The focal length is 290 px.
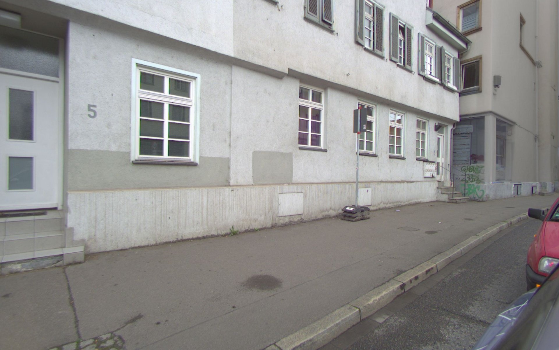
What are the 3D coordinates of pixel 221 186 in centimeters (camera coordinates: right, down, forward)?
(-108, 28, 577)

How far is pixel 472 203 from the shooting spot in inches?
450

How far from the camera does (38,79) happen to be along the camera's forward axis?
4794 mm

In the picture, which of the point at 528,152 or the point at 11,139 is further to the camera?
the point at 528,152

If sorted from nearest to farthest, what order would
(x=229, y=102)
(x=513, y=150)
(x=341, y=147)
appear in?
1. (x=229, y=102)
2. (x=341, y=147)
3. (x=513, y=150)

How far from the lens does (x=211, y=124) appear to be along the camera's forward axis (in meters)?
5.78

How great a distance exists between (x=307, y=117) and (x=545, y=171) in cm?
1742

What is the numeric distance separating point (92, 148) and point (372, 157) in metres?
7.81

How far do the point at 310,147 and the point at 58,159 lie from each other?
5.33 m

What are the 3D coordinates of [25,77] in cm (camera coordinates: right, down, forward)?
(-407, -147, 470)

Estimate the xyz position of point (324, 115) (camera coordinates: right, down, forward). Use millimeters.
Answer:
(1354, -1494, 8049)

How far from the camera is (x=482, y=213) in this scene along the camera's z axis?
29.7 ft

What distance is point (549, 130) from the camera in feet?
53.9

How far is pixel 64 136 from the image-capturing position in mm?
4621

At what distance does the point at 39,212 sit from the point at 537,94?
2174 cm

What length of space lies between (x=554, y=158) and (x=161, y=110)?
22706mm

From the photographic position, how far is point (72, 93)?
4.35m

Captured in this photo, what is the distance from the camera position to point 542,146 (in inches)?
664

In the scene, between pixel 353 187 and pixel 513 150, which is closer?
pixel 353 187

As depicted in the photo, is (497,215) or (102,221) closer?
(102,221)

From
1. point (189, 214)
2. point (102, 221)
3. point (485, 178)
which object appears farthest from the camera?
point (485, 178)

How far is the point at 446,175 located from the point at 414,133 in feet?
12.6

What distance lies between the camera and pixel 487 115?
1316cm
